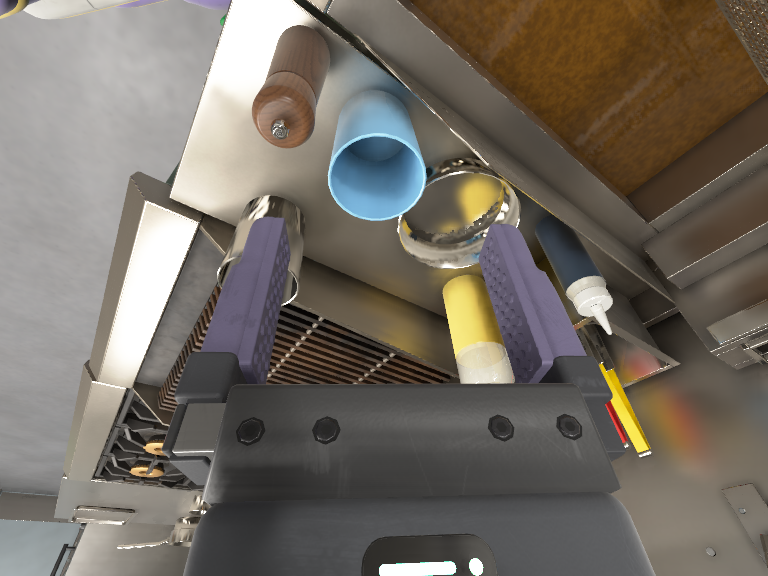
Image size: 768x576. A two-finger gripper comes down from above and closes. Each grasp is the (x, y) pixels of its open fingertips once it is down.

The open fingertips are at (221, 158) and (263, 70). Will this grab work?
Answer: No

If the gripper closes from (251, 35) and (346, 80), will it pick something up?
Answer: No

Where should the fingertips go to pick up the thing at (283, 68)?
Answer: [[244, 81], [328, 122]]

